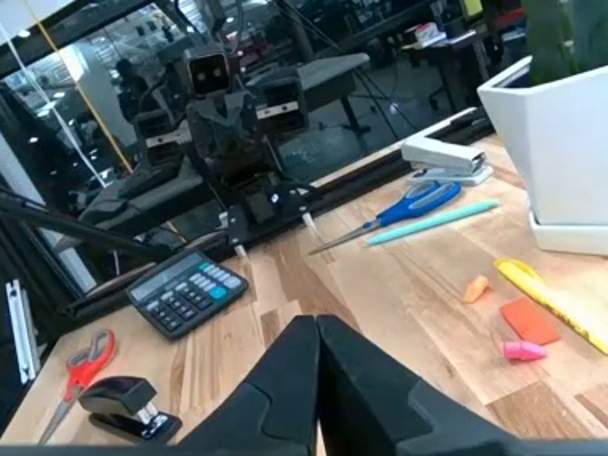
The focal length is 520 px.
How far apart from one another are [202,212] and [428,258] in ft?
2.284

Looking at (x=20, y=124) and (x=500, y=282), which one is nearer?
(x=500, y=282)

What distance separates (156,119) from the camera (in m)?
0.572

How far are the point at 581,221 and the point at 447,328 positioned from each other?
132 millimetres

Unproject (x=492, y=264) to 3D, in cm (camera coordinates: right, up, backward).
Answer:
(16.3, -3.3, -46.1)

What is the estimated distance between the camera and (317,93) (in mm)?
1107

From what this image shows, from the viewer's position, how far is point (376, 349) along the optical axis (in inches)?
3.42

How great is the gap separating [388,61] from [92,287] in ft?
10.354

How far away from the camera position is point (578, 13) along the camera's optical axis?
369 mm

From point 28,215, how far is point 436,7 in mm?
2669

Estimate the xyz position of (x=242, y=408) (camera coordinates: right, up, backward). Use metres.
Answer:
(-0.008, -0.023, -0.065)

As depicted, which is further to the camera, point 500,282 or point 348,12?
point 348,12

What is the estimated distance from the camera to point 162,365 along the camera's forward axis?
21.20 inches

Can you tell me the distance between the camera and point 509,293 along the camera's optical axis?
16.37 inches

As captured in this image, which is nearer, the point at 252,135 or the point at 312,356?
the point at 312,356

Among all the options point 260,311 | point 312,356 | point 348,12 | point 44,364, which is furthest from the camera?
point 348,12

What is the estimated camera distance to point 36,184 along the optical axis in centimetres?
357.2

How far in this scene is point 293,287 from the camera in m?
0.582

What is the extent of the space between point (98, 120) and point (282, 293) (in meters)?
3.522

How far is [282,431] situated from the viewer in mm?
59

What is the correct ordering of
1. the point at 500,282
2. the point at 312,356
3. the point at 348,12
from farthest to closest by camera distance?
the point at 348,12, the point at 500,282, the point at 312,356

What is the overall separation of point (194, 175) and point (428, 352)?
851mm

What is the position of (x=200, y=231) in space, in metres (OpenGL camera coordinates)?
(-0.184, -0.006, -0.912)
